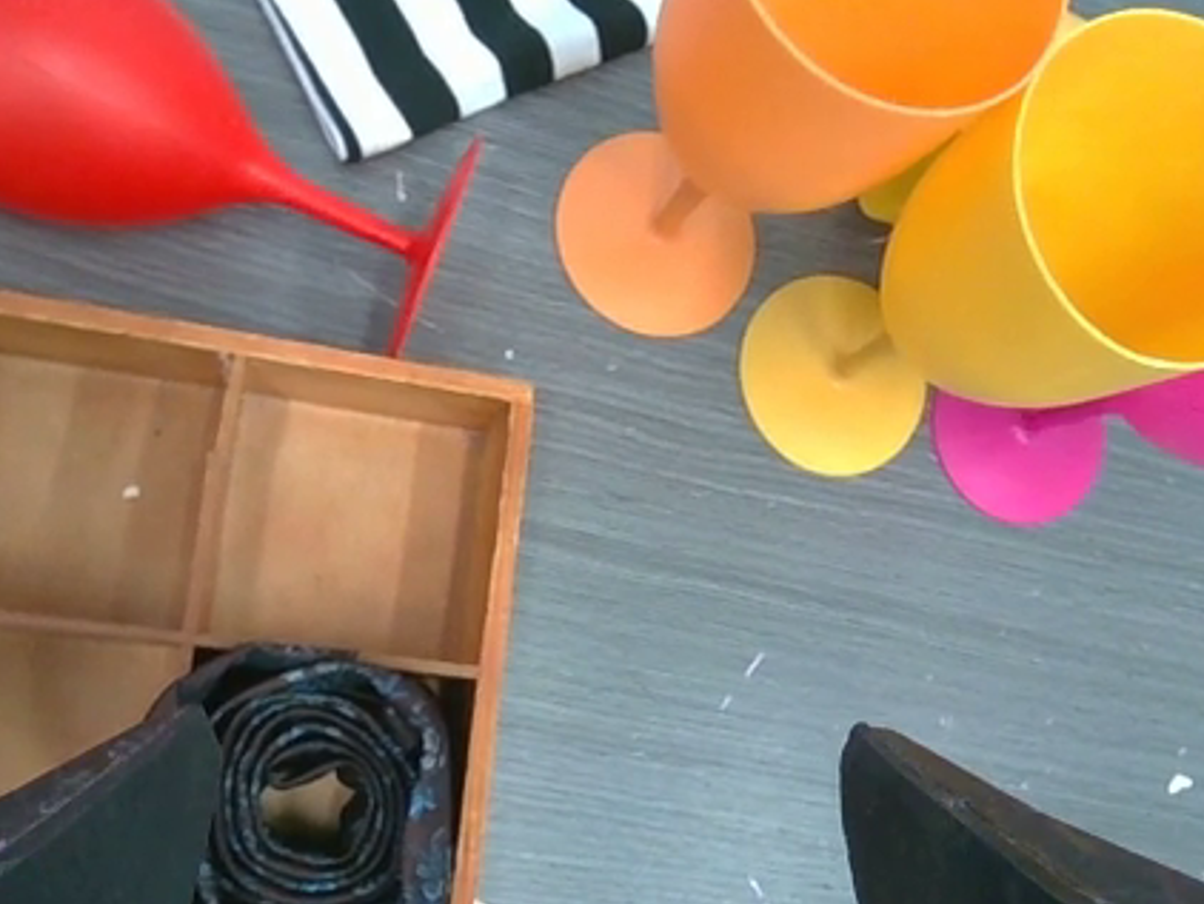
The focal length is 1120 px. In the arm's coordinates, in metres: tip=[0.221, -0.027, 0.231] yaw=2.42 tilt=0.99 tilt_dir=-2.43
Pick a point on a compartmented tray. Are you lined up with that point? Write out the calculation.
Compartmented tray: pixel (49, 500)
Where the gripper would land if lowered vertically: (406, 724)
Gap right in the picture ~ -0.105 m
Gap up in the picture ~ 0.066 m
Picture right, in the arm's axes = (cos(yaw), sin(yaw)) = (cos(2.42), sin(2.42)) = (-0.751, 0.661)
Picture up, in the arm's axes = (-sin(yaw), cos(yaw)) = (-0.661, -0.751)
Move = gap right * picture right + gap up * picture up = -0.105 * (-0.751, 0.661) + 0.066 * (-0.661, -0.751) = (0.035, -0.119) m
Target = tip + move = (0.221, -0.027) + (0.035, -0.119) = (0.256, -0.146) m
Distance to move = sqrt(0.035**2 + (-0.119)**2) = 0.124 m
Lined up (within 0.02 m)? 0.124 >= 0.02, so no
